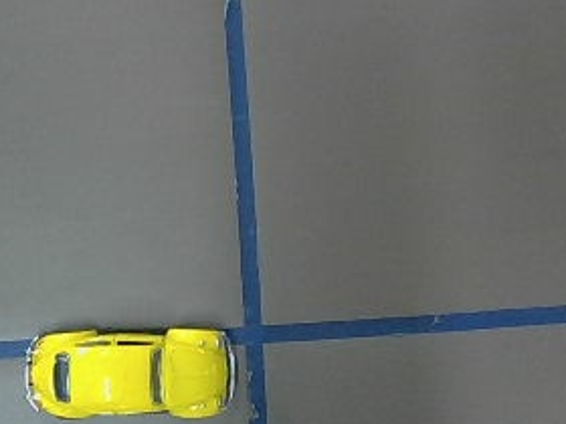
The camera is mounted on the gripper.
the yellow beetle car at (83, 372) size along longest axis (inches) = 4
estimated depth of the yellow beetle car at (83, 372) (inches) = 19
